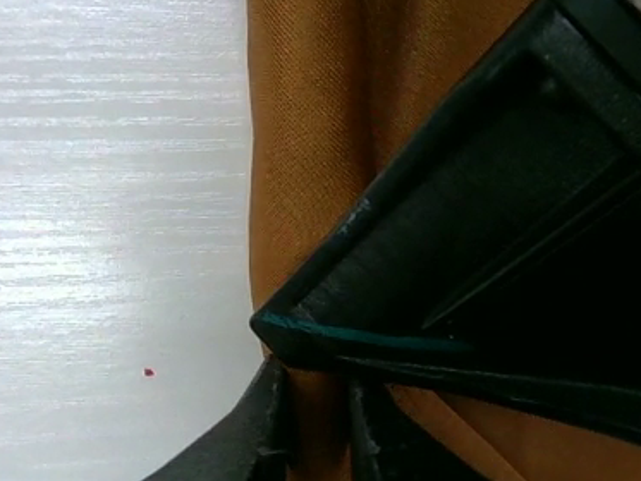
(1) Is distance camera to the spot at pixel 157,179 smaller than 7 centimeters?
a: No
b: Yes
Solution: a: No
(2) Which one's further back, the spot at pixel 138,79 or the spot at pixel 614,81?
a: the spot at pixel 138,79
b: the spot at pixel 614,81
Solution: a: the spot at pixel 138,79
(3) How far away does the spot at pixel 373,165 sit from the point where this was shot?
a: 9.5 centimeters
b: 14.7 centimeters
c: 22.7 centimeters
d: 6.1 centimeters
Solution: b: 14.7 centimeters
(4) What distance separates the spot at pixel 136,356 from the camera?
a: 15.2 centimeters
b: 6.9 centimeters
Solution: a: 15.2 centimeters
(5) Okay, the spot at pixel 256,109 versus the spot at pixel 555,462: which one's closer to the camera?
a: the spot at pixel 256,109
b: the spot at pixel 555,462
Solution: a: the spot at pixel 256,109
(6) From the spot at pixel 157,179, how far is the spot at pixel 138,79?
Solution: 2.1 centimeters
